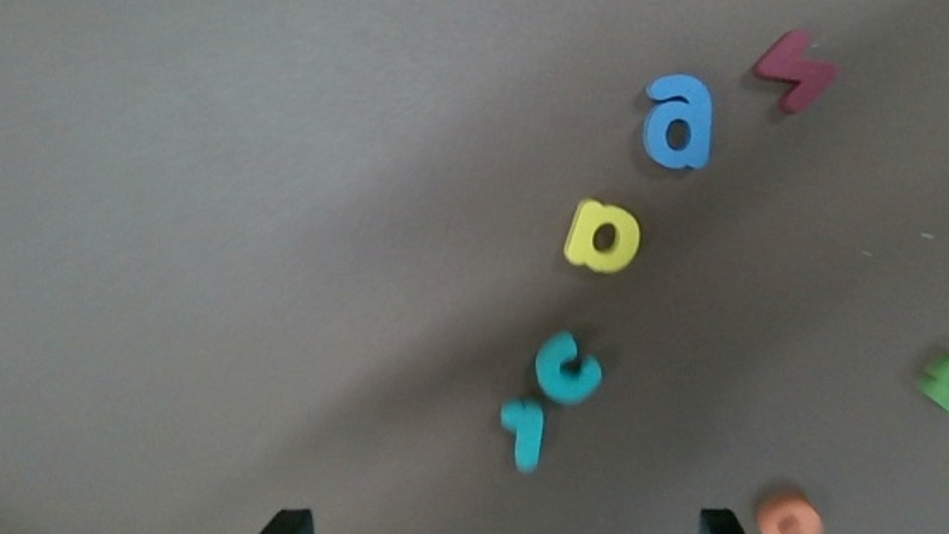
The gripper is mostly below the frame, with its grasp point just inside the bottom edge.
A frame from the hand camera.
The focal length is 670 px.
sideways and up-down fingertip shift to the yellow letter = Right by 1.0 inches, then up by 3.0 inches
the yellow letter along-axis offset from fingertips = 3.6 inches
